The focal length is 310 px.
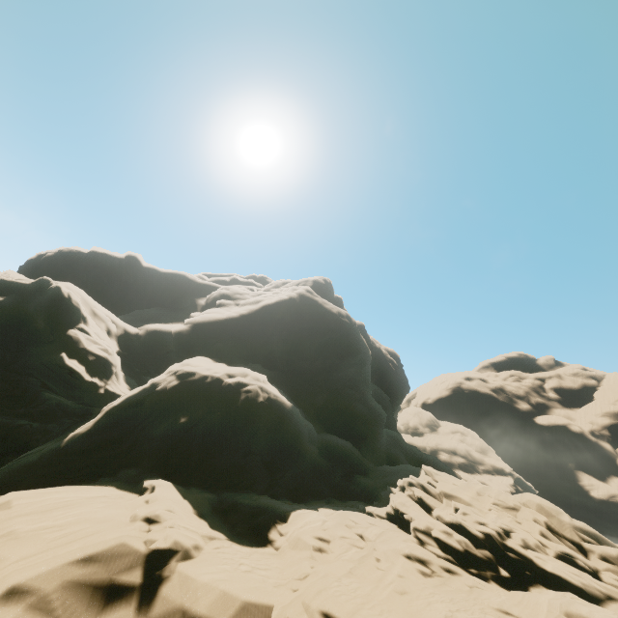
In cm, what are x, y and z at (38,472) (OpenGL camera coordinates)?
(-1215, -734, -1386)

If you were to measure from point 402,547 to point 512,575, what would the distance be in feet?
13.0

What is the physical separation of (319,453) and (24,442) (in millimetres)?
19599

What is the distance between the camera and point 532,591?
10633 millimetres

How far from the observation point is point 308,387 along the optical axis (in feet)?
103

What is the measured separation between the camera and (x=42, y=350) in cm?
1708

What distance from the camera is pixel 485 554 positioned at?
11.8 metres

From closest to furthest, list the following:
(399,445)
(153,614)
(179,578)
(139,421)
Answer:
(153,614), (179,578), (139,421), (399,445)

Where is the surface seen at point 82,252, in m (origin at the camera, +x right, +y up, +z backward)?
(-31.83, 7.94, -43.44)

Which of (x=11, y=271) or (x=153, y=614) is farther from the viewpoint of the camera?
(x=11, y=271)

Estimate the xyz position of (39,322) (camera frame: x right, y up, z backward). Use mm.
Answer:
(-16213, -783, -18562)

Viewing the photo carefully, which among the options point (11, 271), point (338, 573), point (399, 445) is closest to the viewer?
point (338, 573)

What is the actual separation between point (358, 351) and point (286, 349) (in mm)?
9572

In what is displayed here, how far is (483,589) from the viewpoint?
10414 mm

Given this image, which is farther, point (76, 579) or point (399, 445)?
point (399, 445)

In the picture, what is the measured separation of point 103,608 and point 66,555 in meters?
1.84

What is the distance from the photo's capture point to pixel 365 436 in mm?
28375

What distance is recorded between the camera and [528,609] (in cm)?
921

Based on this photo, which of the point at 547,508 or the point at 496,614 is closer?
the point at 496,614

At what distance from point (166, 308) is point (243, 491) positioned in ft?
96.2

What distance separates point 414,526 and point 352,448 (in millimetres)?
12935

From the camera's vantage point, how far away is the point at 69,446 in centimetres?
1497

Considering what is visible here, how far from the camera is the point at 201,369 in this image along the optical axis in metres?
20.5
